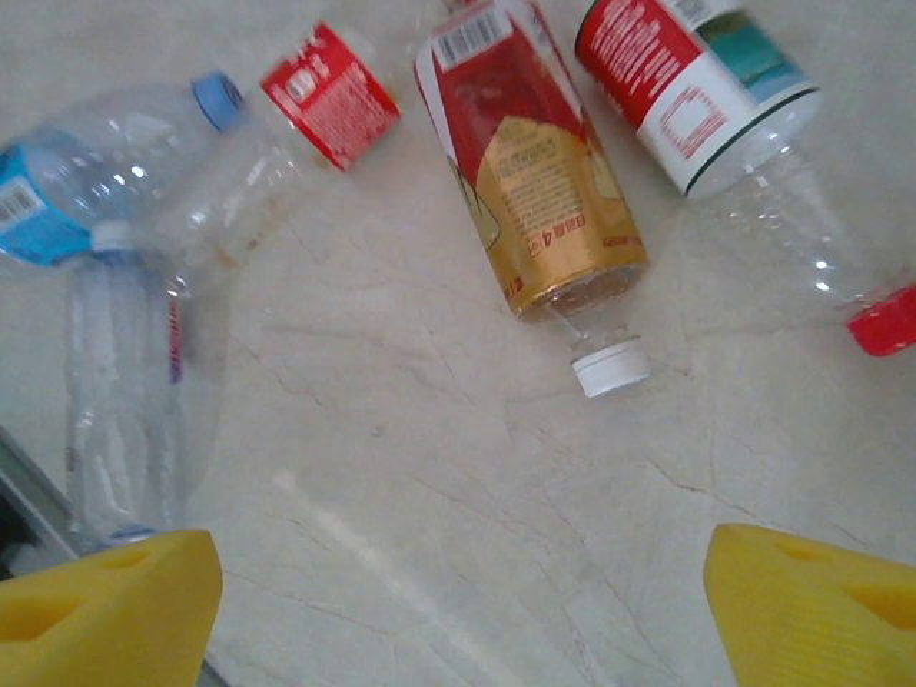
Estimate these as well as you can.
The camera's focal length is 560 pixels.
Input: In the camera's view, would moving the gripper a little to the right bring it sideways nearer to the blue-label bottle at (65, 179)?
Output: No
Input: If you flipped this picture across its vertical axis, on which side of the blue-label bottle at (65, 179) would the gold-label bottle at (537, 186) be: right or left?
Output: Left
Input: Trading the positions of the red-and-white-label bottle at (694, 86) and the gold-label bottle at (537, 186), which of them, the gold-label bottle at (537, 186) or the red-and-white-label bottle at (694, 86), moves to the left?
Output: The red-and-white-label bottle
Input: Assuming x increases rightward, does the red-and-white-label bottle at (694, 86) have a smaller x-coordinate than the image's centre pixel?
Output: No
